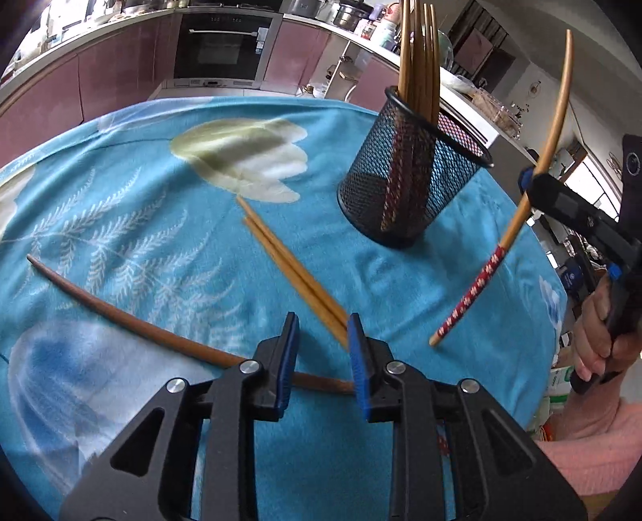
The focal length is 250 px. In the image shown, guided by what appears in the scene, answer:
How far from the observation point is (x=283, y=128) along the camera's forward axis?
0.221 meters

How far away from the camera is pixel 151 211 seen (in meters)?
0.127

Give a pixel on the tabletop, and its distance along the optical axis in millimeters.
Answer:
(120, 209), 117 millimeters

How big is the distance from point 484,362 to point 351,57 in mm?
1684

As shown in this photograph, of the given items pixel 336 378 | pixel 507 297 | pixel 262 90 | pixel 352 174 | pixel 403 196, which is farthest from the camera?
pixel 262 90

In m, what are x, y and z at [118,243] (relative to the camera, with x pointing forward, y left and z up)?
(0.108, 0.120, 0.009)

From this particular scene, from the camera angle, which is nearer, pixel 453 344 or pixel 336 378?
pixel 336 378

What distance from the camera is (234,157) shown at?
0.177 metres

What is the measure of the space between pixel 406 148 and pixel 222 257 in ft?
0.413

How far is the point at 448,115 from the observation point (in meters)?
0.161

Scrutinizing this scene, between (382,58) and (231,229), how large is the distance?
3.924 ft

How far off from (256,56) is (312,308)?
2.294 metres

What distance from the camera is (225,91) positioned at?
1.646 meters

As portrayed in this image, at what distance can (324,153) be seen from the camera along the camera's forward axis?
0.727 ft

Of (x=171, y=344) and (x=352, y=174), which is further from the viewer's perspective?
(x=352, y=174)

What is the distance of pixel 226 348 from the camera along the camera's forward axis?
4.24 inches

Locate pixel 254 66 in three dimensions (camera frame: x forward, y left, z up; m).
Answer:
(1.598, 0.592, 1.667)

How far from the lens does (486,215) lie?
297mm
